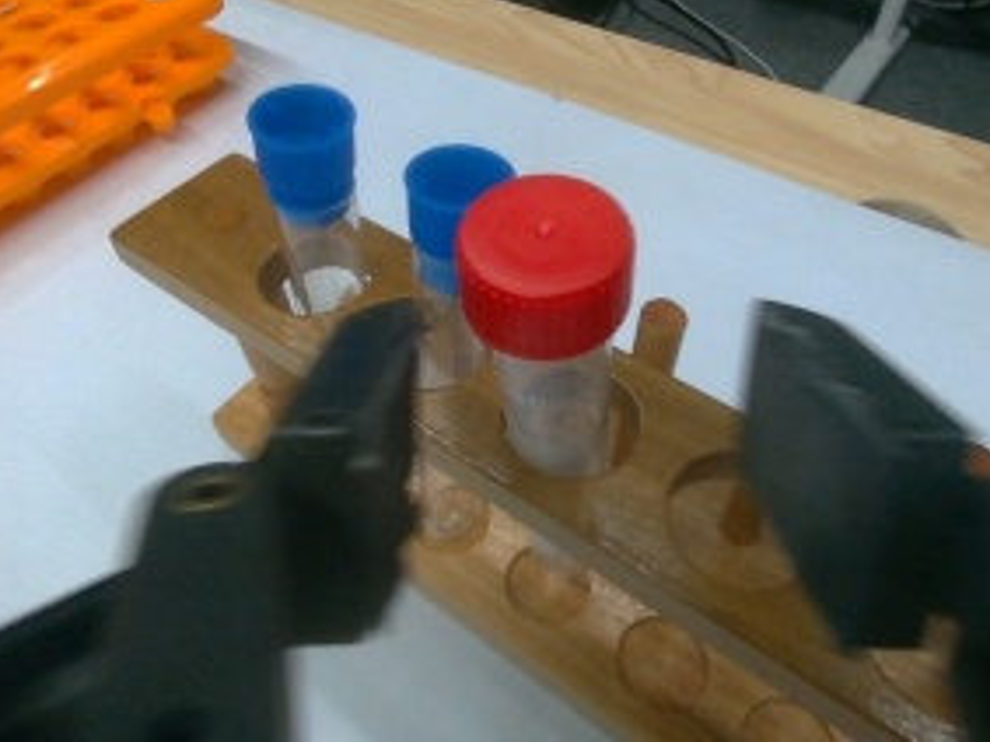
If you use the red cap seen at (547,239) as a reference, is the ribbed blue plastic cap seen at (302,117) on the left or the right in the photo?
Answer:
Left.
Ignoring horizontal offset, is the red cap seen at (547,239) down or up from the ribbed blue plastic cap seen at (302,117) in the frame?
Answer:
Down.
The gripper's maximum opening is 32 millimeters. Is the red cap seen at (547,239) too wide to go between the fingers? Answer yes or no.
Answer:
No.
Quick check: is the ribbed blue plastic cap seen at (302,117) more than 30 millimeters wide? Answer yes or no.
Answer:
No.
